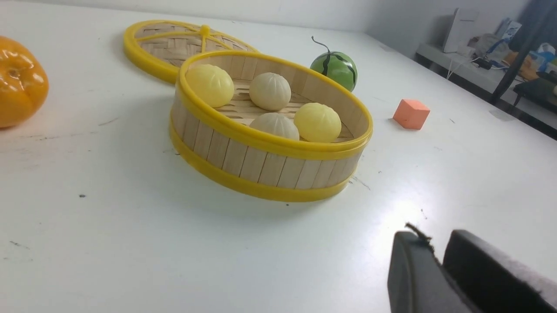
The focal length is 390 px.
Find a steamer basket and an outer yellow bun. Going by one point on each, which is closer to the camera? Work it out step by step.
Steamer basket: at (273, 168), depth ~ 36.2 cm
Outer yellow bun: at (207, 78), depth ~ 42.2 cm
Depths: 36.2 < 42.2
Answer: steamer basket
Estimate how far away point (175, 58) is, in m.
0.537
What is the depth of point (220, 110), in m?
0.425
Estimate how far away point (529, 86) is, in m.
1.125
